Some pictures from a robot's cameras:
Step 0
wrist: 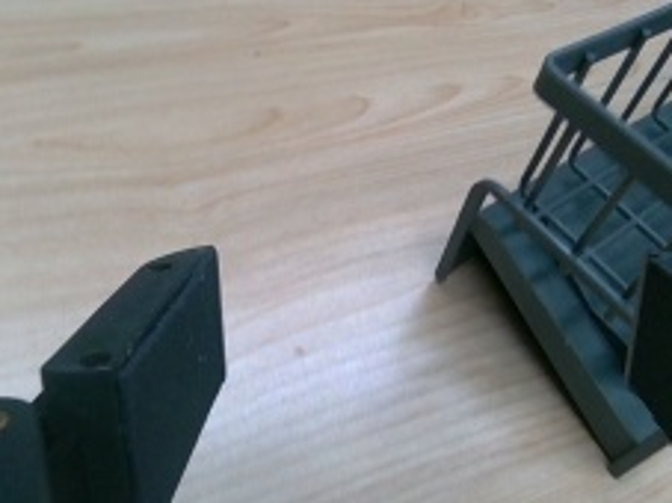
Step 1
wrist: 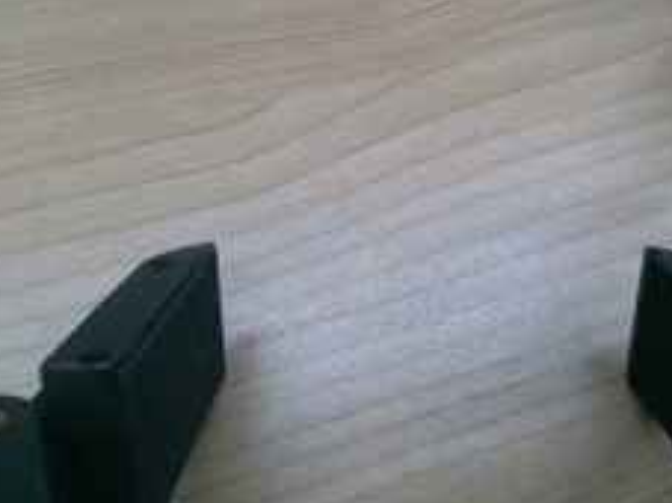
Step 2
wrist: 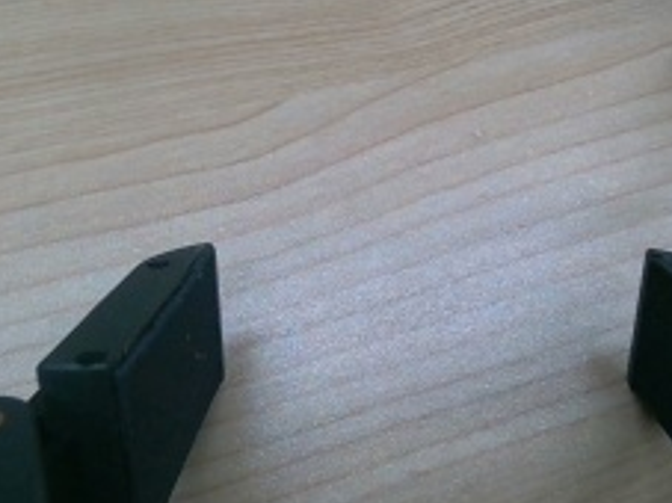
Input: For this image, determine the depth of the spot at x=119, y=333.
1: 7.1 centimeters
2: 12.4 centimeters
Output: 1: 7.1 centimeters
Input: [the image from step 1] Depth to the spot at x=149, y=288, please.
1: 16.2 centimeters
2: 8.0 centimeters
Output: 2: 8.0 centimeters
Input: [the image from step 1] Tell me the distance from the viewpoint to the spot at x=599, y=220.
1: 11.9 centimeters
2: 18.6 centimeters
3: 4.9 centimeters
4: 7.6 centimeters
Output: 1: 11.9 centimeters
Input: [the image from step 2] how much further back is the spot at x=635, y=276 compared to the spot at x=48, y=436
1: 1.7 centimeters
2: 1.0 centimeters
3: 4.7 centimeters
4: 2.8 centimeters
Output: 3: 4.7 centimeters
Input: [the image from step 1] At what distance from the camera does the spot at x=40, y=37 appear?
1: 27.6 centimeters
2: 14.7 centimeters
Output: 2: 14.7 centimeters
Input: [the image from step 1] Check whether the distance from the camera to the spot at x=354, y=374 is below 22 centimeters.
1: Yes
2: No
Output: 1: Yes
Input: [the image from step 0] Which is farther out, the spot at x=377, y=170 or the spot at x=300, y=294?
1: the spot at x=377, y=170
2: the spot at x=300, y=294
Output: 1: the spot at x=377, y=170
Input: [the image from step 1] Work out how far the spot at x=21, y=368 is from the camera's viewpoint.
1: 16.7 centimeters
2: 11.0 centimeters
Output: 2: 11.0 centimeters
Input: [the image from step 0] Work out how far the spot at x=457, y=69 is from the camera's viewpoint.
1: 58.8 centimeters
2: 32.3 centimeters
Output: 2: 32.3 centimeters
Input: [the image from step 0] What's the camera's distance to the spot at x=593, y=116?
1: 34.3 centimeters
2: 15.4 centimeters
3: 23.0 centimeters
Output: 2: 15.4 centimeters
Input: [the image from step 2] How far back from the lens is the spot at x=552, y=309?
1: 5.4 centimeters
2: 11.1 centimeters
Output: 2: 11.1 centimeters
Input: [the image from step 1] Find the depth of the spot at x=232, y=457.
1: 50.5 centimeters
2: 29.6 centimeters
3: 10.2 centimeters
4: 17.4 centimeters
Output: 3: 10.2 centimeters
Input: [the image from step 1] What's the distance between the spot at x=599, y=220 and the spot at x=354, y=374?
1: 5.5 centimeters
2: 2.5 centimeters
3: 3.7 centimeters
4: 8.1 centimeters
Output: 1: 5.5 centimeters
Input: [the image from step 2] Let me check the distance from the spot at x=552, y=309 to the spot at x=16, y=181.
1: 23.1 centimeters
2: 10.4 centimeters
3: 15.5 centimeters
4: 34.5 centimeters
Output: 2: 10.4 centimeters
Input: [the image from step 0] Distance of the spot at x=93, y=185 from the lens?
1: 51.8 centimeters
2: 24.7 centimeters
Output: 2: 24.7 centimeters
